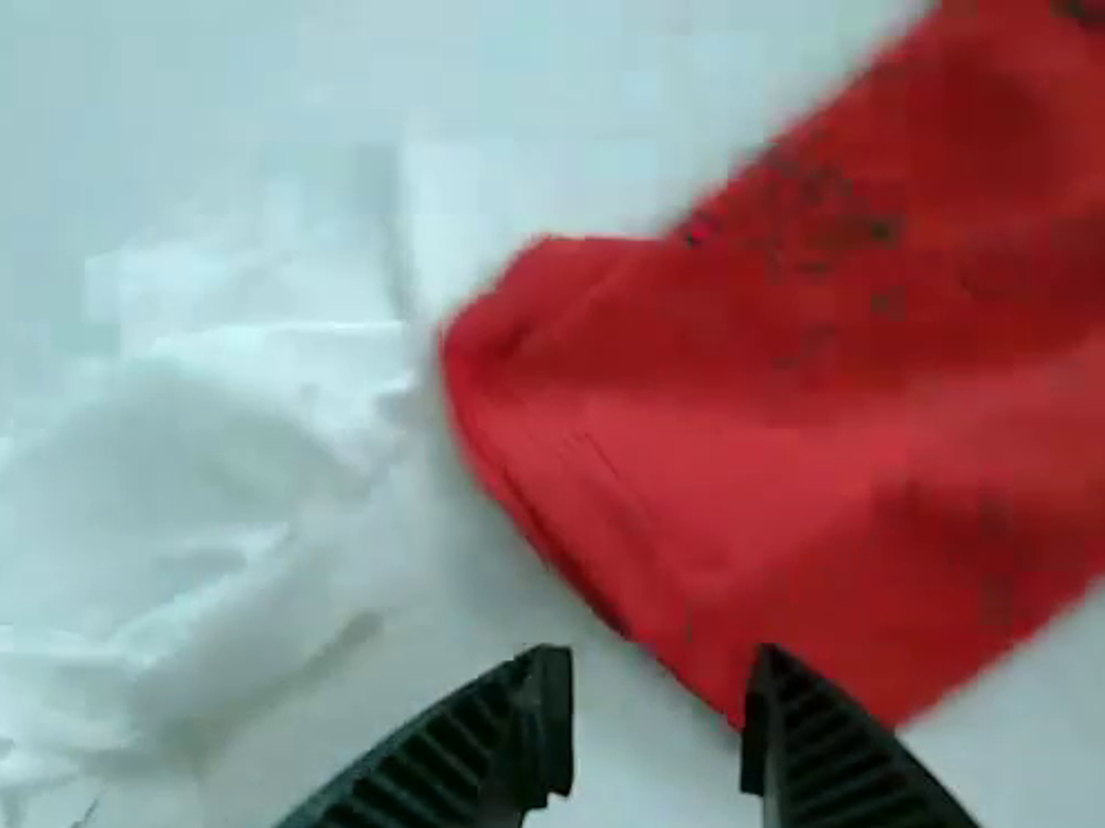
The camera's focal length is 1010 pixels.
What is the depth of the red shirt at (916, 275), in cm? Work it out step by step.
True size ≈ 12.2 cm
Opposite edges: (847, 88), (1046, 621)
Apparent size = sqrt((1046 - 847)^2 + (621 - 88)^2) = 569 px
Depth = focal length * true size / apparent size = 1010 * 12.2 / 569 = 21.7 cm
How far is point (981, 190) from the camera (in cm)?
21.1
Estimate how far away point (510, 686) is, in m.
0.123
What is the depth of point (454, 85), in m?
0.258
